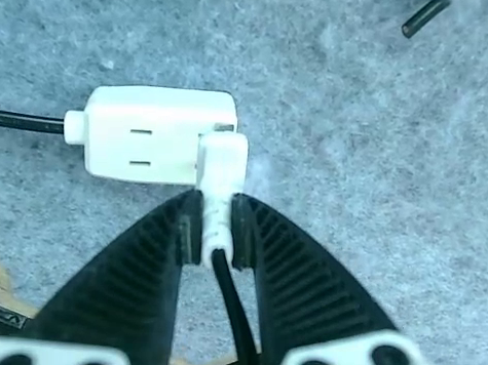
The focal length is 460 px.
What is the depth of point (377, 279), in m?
0.206
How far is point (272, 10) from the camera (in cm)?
15.5
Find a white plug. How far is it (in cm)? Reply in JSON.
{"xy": [140, 132], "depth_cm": 15.5}
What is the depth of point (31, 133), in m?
0.176
